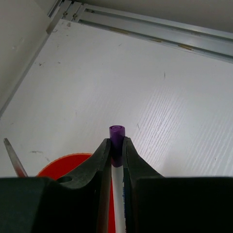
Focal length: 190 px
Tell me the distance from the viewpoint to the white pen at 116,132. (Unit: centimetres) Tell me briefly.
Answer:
The white pen at 116,132 lies at roughly 13.5 centimetres from the camera.
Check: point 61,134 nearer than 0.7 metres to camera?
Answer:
Yes.
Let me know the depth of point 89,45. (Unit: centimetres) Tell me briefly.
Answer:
Looking through the camera, point 89,45 is about 37.6 centimetres away.
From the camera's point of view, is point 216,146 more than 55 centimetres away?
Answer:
No.
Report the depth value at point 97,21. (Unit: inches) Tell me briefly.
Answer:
The distance between the lens and point 97,21 is 16.0 inches.
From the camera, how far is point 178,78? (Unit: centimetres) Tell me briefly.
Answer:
The camera sees point 178,78 at a depth of 29.7 centimetres.
